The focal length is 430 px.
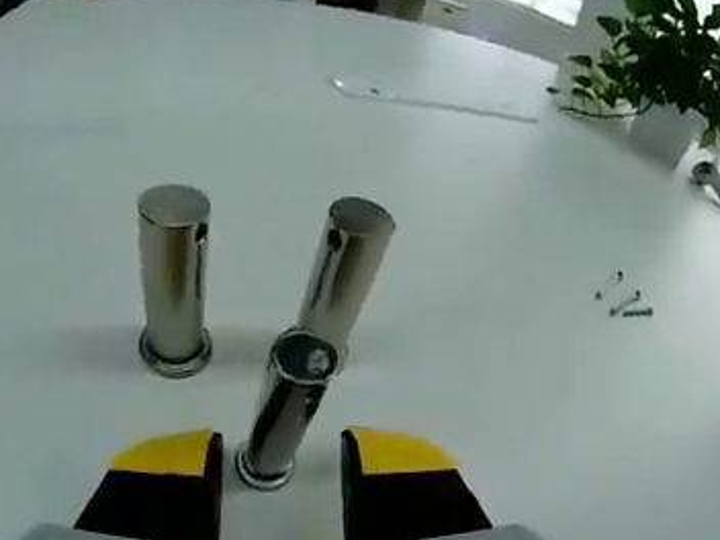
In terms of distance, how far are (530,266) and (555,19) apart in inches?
125.62

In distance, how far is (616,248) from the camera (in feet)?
1.03

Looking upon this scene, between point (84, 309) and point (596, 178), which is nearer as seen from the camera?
point (84, 309)

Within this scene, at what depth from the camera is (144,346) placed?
0.14 meters

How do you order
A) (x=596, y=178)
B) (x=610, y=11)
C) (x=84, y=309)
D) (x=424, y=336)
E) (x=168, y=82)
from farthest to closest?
1. (x=610, y=11)
2. (x=596, y=178)
3. (x=168, y=82)
4. (x=424, y=336)
5. (x=84, y=309)

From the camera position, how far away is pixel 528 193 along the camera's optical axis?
0.34 metres

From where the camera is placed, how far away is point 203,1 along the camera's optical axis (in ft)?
2.15

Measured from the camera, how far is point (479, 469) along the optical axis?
0.14 meters

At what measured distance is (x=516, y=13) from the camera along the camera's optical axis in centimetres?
276.2

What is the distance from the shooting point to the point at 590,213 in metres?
0.35

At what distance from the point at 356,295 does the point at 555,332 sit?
136mm

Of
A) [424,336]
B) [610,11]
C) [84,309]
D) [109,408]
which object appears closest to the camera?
[109,408]

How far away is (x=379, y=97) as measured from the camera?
0.41 m

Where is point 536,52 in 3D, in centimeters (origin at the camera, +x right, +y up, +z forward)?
(136.9, 153.0, 271.1)

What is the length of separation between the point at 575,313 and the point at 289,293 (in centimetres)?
16.6

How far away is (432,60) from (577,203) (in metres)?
0.39

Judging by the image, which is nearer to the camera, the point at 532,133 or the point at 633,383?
the point at 633,383

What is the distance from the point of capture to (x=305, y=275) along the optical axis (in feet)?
0.64

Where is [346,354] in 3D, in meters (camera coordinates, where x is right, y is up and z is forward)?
(-0.004, -0.032, 0.164)

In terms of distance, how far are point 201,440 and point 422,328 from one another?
11.5cm

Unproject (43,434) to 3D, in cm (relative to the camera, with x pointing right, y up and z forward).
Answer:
(-9.6, -5.5, 10.3)

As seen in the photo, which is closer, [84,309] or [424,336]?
[84,309]

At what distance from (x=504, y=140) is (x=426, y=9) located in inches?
111.71
